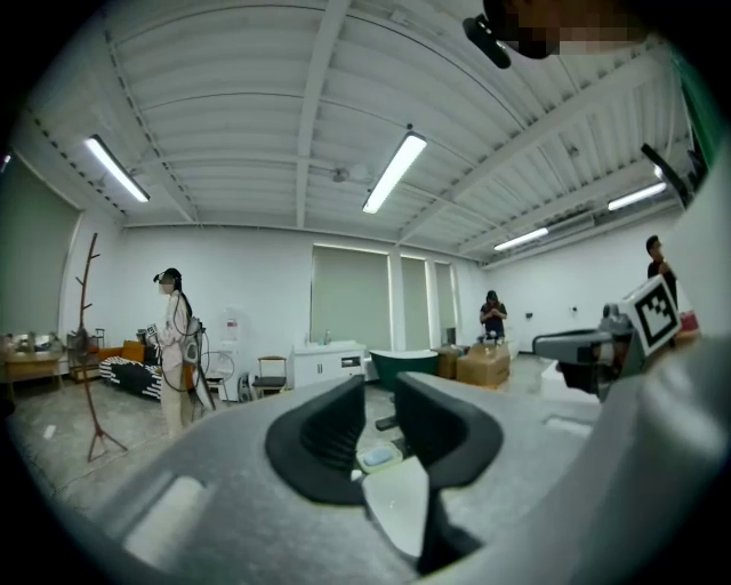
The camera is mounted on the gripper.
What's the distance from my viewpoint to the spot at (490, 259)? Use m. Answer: 4.36 m.
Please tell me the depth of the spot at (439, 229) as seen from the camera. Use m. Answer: 3.15 m.
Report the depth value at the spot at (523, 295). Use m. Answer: 3.65 m.
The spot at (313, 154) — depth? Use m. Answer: 1.50 m.
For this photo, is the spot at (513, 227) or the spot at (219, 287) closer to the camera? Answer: The spot at (219, 287).
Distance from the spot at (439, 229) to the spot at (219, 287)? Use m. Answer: 3.95 m.
